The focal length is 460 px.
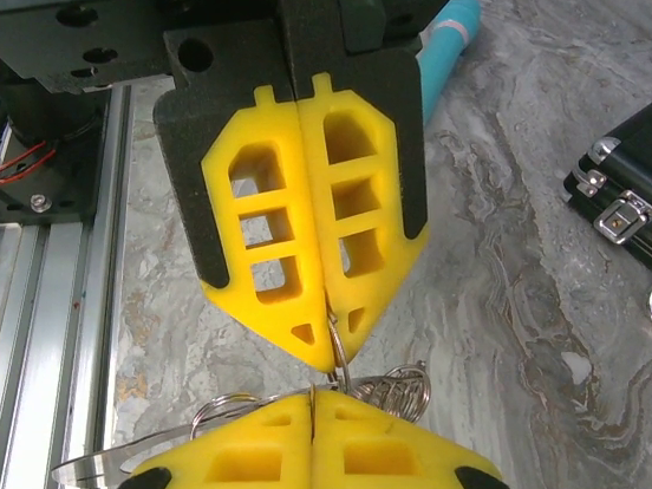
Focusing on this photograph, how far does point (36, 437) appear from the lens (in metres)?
0.246

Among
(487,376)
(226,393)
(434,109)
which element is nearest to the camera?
(226,393)

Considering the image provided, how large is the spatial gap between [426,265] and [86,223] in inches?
9.84

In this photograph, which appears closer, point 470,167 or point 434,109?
point 470,167

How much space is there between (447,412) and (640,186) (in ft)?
0.687

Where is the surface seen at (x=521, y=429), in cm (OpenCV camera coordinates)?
(11.7, 11.1, 27.9)

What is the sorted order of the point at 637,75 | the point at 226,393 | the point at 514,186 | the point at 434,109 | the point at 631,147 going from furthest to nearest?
the point at 637,75 → the point at 434,109 → the point at 514,186 → the point at 631,147 → the point at 226,393

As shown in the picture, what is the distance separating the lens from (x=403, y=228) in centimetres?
10.1

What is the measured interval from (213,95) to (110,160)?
324mm

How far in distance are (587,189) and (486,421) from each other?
0.197 meters

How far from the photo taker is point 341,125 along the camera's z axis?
9.4cm

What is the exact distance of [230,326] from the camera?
29.5 cm

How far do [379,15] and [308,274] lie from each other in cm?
5.2

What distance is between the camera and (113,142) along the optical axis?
0.375 meters

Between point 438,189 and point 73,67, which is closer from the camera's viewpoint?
point 73,67

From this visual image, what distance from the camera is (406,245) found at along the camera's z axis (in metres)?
0.103

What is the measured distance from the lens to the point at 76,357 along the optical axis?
273 millimetres

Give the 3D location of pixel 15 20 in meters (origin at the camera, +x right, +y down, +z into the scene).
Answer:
(-0.051, -0.037, 0.072)

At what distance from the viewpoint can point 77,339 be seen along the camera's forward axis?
0.280 m

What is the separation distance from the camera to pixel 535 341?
1.028ft

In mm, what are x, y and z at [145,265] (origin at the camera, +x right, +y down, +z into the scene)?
(-124, 14, 313)

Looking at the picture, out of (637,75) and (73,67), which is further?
(637,75)

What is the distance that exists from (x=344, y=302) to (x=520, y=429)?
0.232 m
